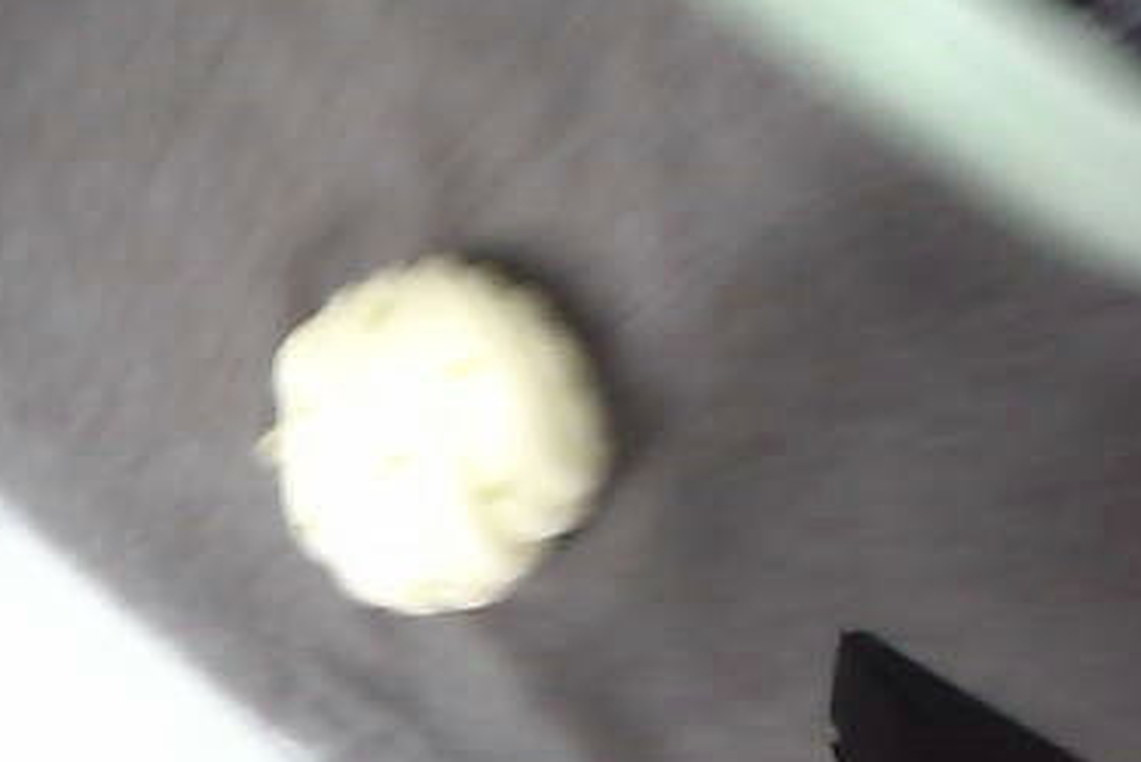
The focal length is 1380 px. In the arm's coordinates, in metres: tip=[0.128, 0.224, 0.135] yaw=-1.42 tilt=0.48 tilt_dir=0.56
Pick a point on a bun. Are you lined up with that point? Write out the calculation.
Bun: pixel (432, 433)
Where the gripper would land: (518, 584)
Gap right in the image: about -0.013 m
Gap up in the image: about 0.023 m
Image right, in the arm's axes = (cos(yaw), sin(yaw)) = (cos(-1.42), sin(-1.42)) = (0.150, -0.989)
Image up, in the arm's axes = (-sin(yaw), cos(yaw)) = (0.989, 0.150)
Move = gap right * image right + gap up * image up = -0.013 * (0.150, -0.989) + 0.023 * (0.989, 0.150) = (0.021, 0.016) m
New position = tip + move = (0.128, 0.224) + (0.021, 0.016) = (0.149, 0.240) m
Length of the move = sqrt(0.021^2 + 0.016^2) = 0.026 m
Lined up (within 0.02 m)? 0.026 >= 0.02, so no
